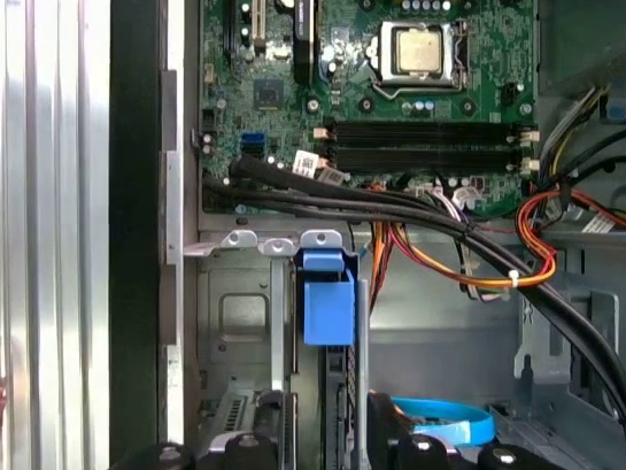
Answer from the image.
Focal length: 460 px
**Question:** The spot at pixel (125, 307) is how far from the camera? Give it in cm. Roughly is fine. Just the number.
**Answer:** 17

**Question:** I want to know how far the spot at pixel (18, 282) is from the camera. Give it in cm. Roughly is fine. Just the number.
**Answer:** 34

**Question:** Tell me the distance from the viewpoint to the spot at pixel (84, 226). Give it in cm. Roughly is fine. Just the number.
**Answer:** 34

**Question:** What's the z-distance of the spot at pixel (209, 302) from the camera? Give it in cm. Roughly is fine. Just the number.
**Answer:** 34

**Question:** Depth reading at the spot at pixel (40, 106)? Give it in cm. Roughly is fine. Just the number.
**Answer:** 34

